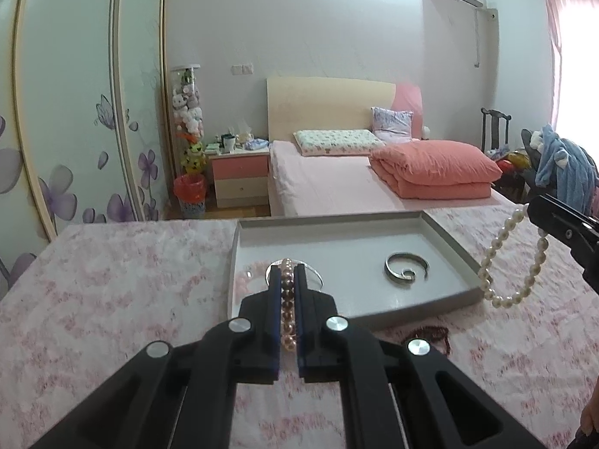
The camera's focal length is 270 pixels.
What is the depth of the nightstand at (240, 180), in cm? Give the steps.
Actual size ≈ 45.3 cm
Endpoints: (238, 150), (243, 206)
Apparent size = √((243 - 238)² + (206 - 150)²) = 56 px
Distance from the camera = focal length × actual size / apparent size = 270 × 45.3 / 56 = 218.4 cm
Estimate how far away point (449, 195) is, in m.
1.23
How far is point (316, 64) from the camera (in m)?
2.03
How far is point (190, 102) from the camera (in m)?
1.86
